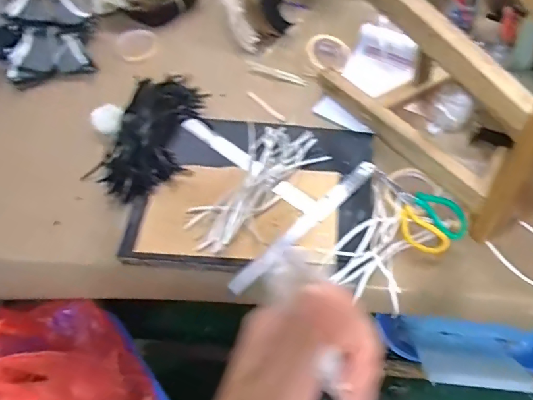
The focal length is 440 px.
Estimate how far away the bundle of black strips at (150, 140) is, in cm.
80.2
